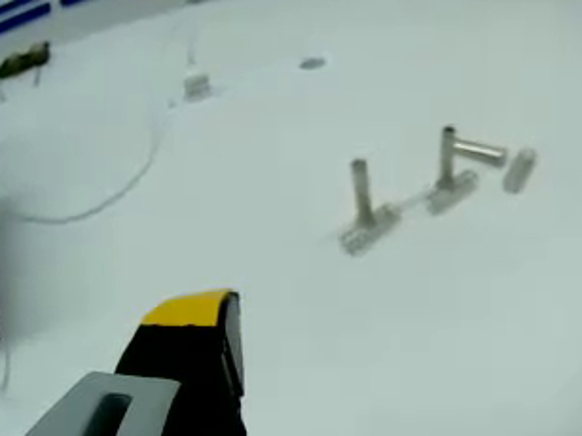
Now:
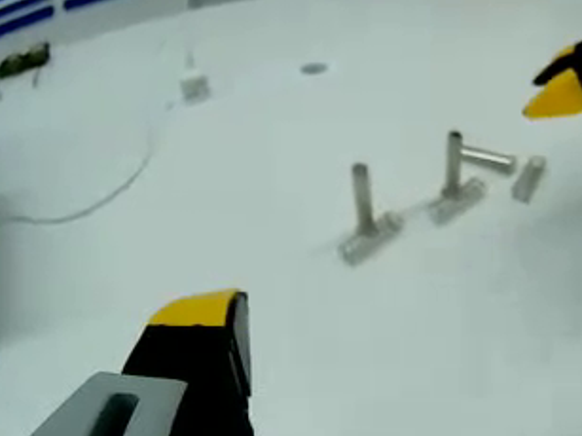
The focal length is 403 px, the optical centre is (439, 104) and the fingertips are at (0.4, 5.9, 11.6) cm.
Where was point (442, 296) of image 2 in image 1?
[438, 284]
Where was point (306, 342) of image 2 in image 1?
[309, 329]
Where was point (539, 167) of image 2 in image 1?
[529, 159]
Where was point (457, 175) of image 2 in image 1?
[451, 168]
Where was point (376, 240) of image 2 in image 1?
[375, 231]
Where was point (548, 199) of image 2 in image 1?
[539, 190]
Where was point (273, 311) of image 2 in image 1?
[275, 305]
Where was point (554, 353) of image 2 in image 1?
[549, 342]
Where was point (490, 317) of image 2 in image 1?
[484, 303]
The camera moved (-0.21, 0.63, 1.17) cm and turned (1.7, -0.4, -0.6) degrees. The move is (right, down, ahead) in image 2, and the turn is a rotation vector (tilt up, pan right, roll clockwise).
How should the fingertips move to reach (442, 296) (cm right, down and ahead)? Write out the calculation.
In image 1: (438, 284)
Lens distortion: too large to triangulate
Depth by eye: about 23.8 cm
Right of the camera: about 0.2 cm
Down from the camera: about 12.4 cm
From the fingertips = (right, down, depth) - fingertips = (0.2, 12.4, 23.8) - (0.4, 5.9, 11.6) = (-0.2, 6.5, 12.2) cm
Is that point where the fingertips would close? no
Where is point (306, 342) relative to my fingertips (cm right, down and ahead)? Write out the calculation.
In image 1: (309, 329)
Lens distortion: too large to triangulate
Depth by eye: about 20.0 cm
Right of the camera: about -7.9 cm
Down from the camera: about 14.2 cm
From the fingertips = (right, down, depth) - fingertips = (-7.9, 14.2, 20.0) - (0.4, 5.9, 11.6) = (-8.3, 8.3, 8.4) cm
Is that point where the fingertips would close? no
